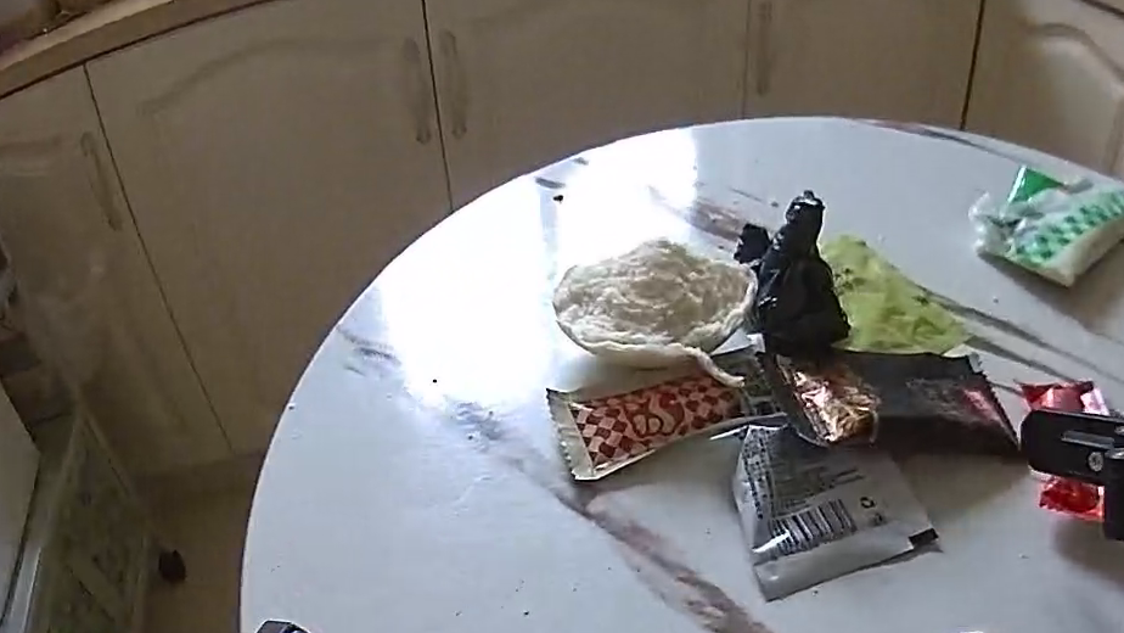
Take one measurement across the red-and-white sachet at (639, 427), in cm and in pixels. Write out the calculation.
Real size ≈ 6.4 cm
Opposite edges: (557, 437), (750, 414)
Size in pixels = sqrt((750 - 557)^2 + (437 - 414)^2) = 194 px
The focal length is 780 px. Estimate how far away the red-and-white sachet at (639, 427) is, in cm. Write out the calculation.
Depth = focal length * real size / size in pixels = 780 * 6.4 / 194 = 25.7 cm
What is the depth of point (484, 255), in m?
0.345
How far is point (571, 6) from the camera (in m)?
0.821
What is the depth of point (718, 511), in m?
0.227
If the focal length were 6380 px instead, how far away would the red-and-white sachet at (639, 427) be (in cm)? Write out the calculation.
Depth = focal length * real size / size in pixels = 6380 * 6.4 / 194 = 210.5 cm
